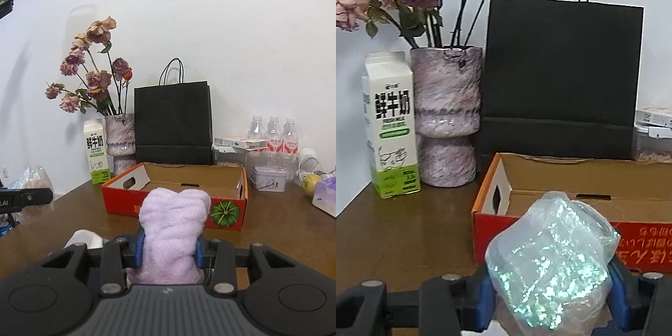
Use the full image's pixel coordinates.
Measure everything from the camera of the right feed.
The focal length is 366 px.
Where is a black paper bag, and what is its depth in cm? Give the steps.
Location: (563, 80)
Edges: (481, 76), (637, 87)
Size in the image = √((637 − 481)² + (87 − 76)²) = 156 px
Real size ≈ 25.3 cm
Distance = focal length × real size / size in the image = 366 × 25.3 / 156 = 59.4 cm
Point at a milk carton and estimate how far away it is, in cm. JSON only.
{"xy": [390, 134], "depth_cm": 53.4}
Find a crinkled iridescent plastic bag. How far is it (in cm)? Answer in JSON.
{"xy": [551, 276], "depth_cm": 11.9}
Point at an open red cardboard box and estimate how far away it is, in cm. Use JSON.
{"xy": [658, 246], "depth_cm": 39.4}
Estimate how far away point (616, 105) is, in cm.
58.8
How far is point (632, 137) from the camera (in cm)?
60.4
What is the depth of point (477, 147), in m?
0.63
